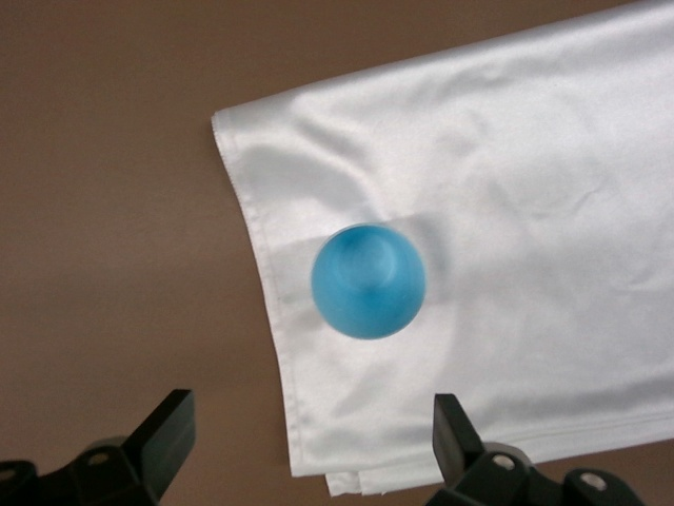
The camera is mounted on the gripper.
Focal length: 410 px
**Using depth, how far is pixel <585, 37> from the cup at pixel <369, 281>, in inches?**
10 inches

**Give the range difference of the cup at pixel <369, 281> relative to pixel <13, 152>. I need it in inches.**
-4 inches

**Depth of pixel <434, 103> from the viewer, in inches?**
13 inches

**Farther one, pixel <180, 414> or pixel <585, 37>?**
Pixel <585, 37>

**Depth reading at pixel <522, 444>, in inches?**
14 inches

